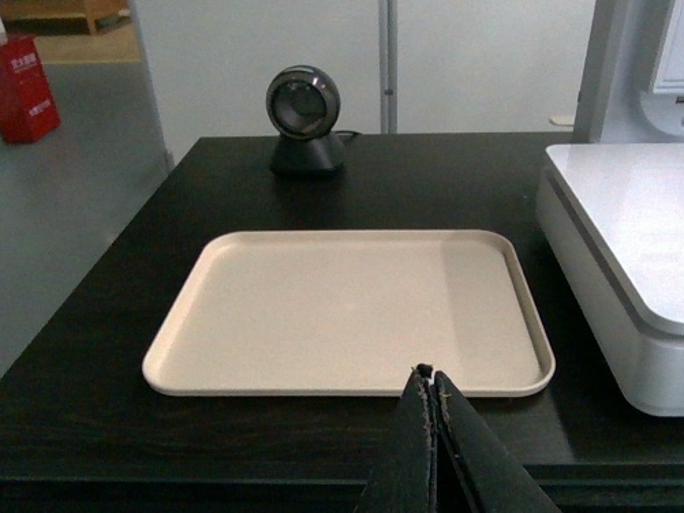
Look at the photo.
Question: How far back from the lens is the surface at 415,288? A rough figure will do. Tell me briefly.
Answer: That's 48 cm.

Question: depth of the surface at 560,188
A rough figure will do. Tell me briefly.
Answer: Roughly 47 cm from the viewpoint.

Question: Say the depth of the surface at 88,279. A rough figure will do. Tell me briefly.
Answer: Around 54 cm.

Question: The surface at 560,188 is how far from the surface at 404,276? A rough figure will do. Tell me briefly.
Answer: Around 16 cm.

Question: Would you say the surface at 522,419 lies more than 26 cm from where the camera is? True or false?
Answer: True.

Question: What depth would a depth sensor at the camera report for the surface at 213,337? A rough figure will do. Tell me briefly.
Answer: I'd estimate 45 cm.

Question: Measure the surface at 415,288 to the surface at 522,419, straight line. A rough figure will do. Tell me briefly.
Answer: About 16 cm, straight-line.

Question: depth from camera for the surface at 404,276
A rough figure will do. Tell me briefly.
Answer: Looks like 50 cm.

